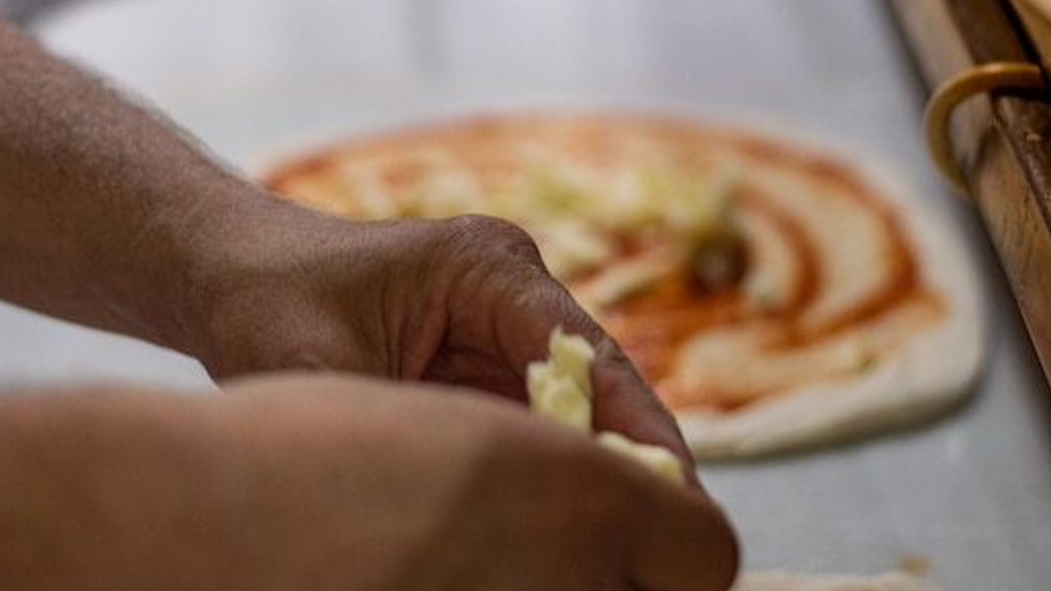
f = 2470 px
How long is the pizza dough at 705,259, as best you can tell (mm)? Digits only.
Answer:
312
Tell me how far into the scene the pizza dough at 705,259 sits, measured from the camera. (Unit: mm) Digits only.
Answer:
1082
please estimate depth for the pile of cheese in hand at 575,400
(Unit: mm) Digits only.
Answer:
732
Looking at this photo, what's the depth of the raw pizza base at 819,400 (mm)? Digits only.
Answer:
987
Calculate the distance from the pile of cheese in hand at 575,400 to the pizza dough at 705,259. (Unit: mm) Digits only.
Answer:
356
